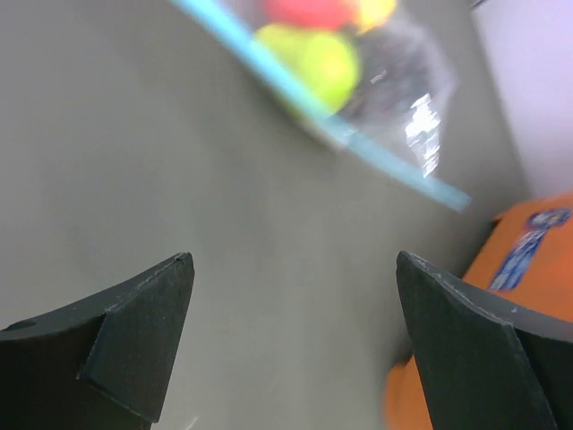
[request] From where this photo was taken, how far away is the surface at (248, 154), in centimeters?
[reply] I'd say 31cm.
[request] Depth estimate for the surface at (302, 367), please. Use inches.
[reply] 12in, roughly.
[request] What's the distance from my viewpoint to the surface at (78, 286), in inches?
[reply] Roughly 9in.
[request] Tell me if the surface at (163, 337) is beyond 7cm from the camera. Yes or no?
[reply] Yes.
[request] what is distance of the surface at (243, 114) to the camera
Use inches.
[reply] Approximately 12in.
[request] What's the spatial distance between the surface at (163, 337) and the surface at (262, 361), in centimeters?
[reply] Just about 19cm.
